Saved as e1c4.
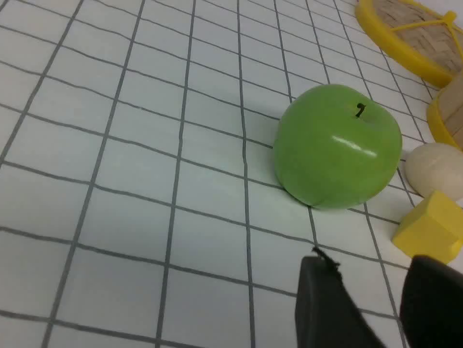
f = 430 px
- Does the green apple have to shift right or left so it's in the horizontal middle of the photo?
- Left.
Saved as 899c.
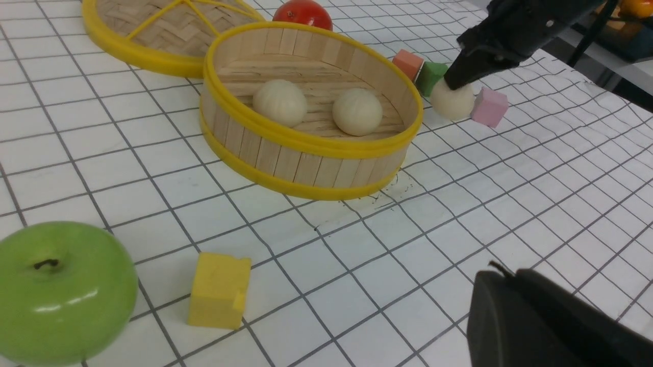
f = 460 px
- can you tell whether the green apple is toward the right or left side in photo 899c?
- Left.
